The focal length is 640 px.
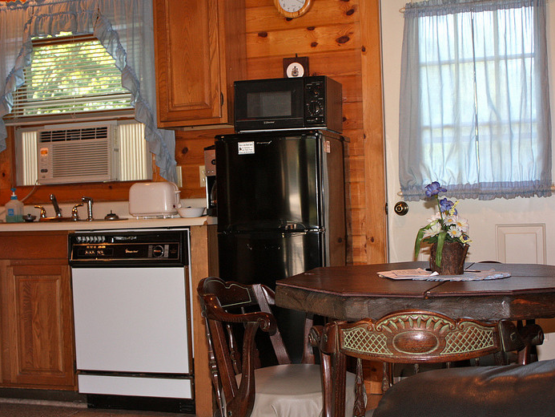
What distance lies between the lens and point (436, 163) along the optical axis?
3352 millimetres

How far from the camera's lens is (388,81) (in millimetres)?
3487

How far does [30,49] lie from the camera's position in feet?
13.5

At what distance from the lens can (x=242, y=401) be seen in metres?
1.90

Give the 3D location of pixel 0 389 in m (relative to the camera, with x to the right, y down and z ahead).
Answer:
(-1.56, 1.02, 3.63)

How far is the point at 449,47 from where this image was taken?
10.9 ft

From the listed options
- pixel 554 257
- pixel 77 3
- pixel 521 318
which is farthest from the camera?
pixel 77 3

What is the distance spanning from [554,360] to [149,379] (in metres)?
2.73

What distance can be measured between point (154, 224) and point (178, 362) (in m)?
0.71

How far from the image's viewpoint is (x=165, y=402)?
10.8ft

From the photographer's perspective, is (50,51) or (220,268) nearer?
(220,268)

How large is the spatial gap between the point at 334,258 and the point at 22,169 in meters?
2.27

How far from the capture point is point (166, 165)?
3.84 meters

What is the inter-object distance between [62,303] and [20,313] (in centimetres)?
27

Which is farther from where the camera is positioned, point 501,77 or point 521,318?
point 501,77

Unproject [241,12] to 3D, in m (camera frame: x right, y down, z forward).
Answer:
(-0.21, -1.13, 3.71)

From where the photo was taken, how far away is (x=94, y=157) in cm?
409

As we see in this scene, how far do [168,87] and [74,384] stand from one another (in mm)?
1694

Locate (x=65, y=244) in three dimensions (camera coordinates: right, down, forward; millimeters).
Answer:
(-1149, 193, 3484)

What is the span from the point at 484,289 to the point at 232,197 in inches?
67.1

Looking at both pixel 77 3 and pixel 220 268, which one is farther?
pixel 77 3

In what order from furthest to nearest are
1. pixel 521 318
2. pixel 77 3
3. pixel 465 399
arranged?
pixel 77 3, pixel 521 318, pixel 465 399

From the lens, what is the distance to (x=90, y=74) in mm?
4109
